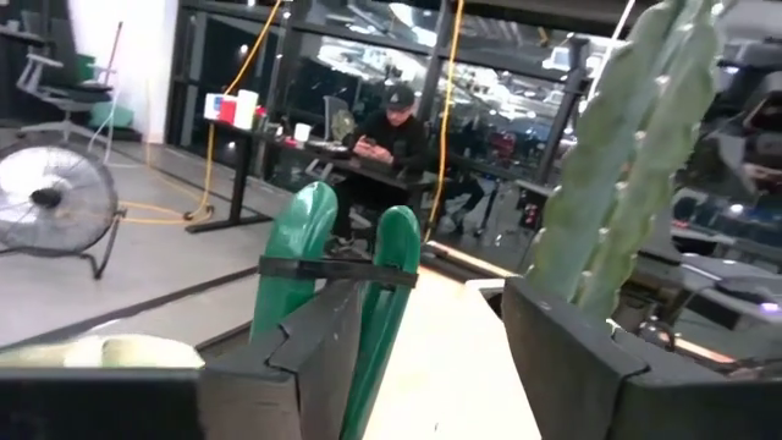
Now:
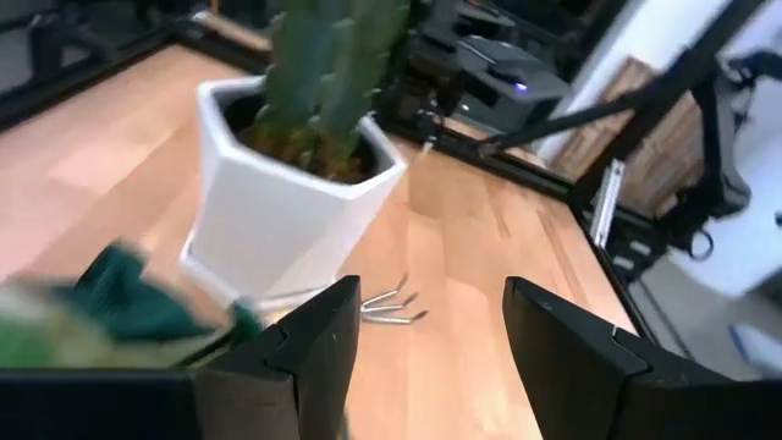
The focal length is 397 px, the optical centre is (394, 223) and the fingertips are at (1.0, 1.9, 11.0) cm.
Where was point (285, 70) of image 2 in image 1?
[544, 270]
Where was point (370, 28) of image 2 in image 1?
[619, 238]
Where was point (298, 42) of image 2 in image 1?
[557, 248]
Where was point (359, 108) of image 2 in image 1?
[609, 305]
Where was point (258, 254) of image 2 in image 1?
out of view
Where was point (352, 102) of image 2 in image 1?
[602, 298]
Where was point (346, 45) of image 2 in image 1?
[604, 248]
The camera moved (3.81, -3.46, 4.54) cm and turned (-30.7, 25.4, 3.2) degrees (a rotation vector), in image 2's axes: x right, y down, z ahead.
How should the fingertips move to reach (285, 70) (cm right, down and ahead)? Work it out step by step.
In image 1: (544, 270)
Lens distortion: small
Corrected for the turn = (544, 270) rotated by (30.7, -25.4, -3.2) degrees = (358, 43)
Parallax in x = 358 - 285 = 73 px
Pixels from centre = 358 - 394 = -36 px
Depth = (focal length * move right - pixels from centre * move ahead) / parallax = (397 * 3.81 - (-36) * 4.54) / 73 = (1512.57 - (-163.44)) / 73 = 1676.01 / 73 = 23.0 cm
Right of the camera = (x - centre x) * depth / focal length = (285 - 394) * 23.0 / 397 = -6.3 cm
Down from the camera = (y - centre y) * depth / focal length = (70 - 223) * 23.0 / 397 = -8.9 cm
Offset = (right, down, depth) - fingertips = (-6.3, -8.9, 23.0) - (1.0, 1.9, 11.0) = (-7.3, -10.8, 12.0) cm
Would the fingertips close on that exact spot? no
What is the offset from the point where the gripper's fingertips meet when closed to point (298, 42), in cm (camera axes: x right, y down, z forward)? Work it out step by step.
In image 1: (557, 248)
Lens distortion: small
Corrected for the turn = (557, 248) rotated by (30.7, -25.4, -3.2) degrees = (371, 18)
Parallax in x = 371 - 298 = 73 px
Pixels from centre = 371 - 394 = -23 px
Depth = (focal length * move right - pixels from centre * move ahead) / parallax = (397 * 3.81 - (-23) * 4.54) / 73 = (1512.57 - (-104.42)) / 73 = 1616.99 / 73 = 22.2 cm
Right of the camera = (x - centre x) * depth / focal length = (298 - 394) * 22.2 / 397 = -5.4 cm
Down from the camera = (y - centre y) * depth / focal length = (42 - 223) * 22.2 / 397 = -10.1 cm
Offset = (right, down, depth) - fingertips = (-5.4, -10.1, 22.2) - (1.0, 1.9, 11.0) = (-6.4, -12.0, 11.2) cm
Would the fingertips close on that exact spot? no
